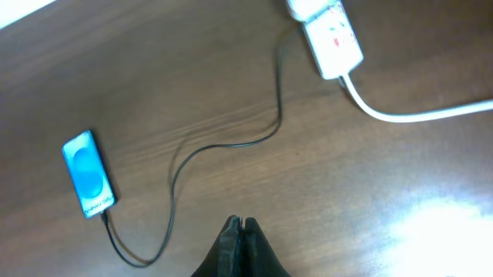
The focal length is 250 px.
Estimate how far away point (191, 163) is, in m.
0.448
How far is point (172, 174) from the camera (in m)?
0.453
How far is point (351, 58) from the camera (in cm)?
38.8
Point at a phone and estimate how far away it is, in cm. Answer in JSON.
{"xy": [79, 149], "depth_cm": 49.0}
